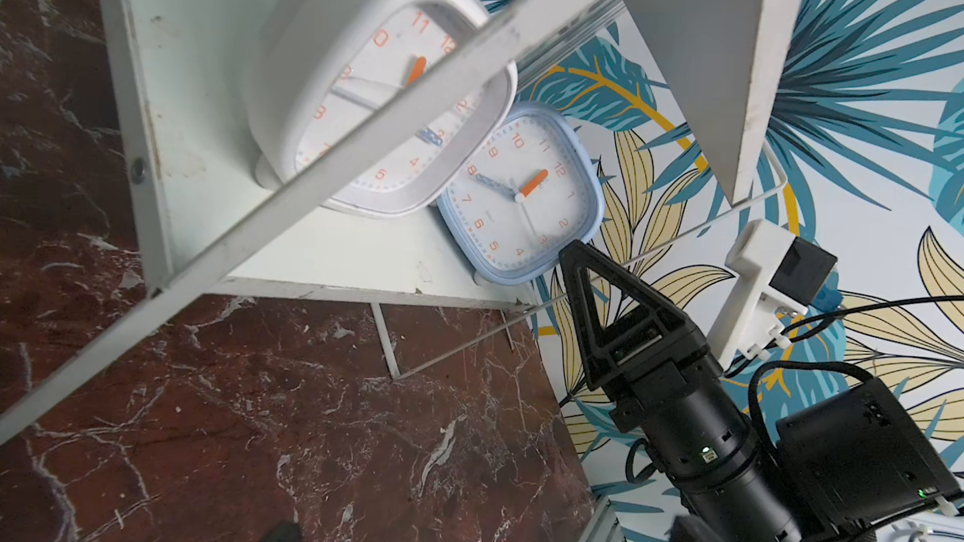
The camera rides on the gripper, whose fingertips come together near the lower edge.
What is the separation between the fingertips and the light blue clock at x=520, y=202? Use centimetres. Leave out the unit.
21.8
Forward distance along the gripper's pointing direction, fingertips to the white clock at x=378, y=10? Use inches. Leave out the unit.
3.5
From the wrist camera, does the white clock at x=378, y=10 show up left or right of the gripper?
left
